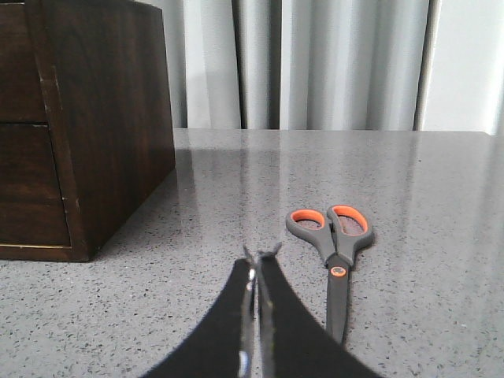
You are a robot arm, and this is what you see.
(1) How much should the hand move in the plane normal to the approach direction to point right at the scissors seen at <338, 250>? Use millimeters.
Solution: right 69, down 91
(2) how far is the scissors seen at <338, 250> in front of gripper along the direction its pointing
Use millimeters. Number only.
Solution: 171
